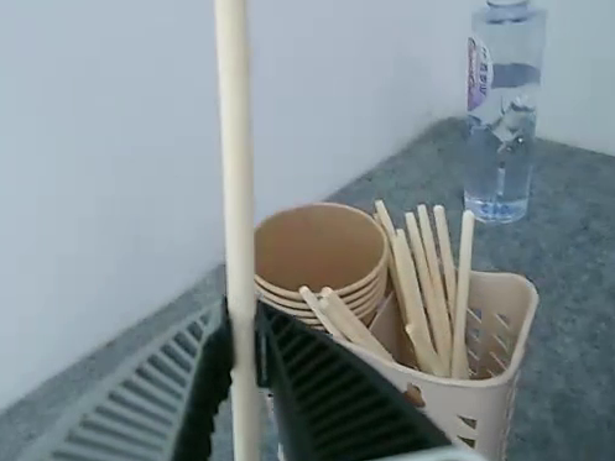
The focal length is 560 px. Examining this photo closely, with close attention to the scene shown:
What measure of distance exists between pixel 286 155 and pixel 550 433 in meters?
0.35

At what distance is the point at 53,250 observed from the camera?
443 mm

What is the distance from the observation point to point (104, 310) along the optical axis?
0.49 meters

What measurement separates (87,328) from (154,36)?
0.26 metres

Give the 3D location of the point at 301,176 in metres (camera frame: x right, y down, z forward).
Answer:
(-0.007, -0.060, 0.617)

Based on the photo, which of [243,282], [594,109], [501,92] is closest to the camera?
[243,282]

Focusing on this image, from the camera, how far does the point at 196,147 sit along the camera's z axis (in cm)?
50.7

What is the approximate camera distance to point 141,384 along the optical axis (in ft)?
0.32

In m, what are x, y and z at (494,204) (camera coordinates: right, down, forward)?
(0.185, -0.026, 0.560)

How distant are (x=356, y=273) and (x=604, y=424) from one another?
200 mm

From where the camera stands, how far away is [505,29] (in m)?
0.47

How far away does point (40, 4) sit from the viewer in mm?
380

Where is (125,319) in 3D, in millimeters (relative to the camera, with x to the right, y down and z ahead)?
(-167, 82, 512)

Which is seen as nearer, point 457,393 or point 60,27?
point 457,393

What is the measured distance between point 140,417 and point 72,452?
0.44 inches

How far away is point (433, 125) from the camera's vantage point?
763 mm

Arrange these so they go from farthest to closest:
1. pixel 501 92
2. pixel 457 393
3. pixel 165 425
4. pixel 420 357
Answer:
pixel 501 92 → pixel 420 357 → pixel 457 393 → pixel 165 425

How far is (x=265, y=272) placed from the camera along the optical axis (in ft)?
1.02

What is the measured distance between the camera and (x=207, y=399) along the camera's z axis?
0.334 feet

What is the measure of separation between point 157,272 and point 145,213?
62mm

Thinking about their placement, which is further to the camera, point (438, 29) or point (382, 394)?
point (438, 29)

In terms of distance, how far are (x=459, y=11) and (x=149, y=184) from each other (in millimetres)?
461

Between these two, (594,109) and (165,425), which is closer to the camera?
(165,425)
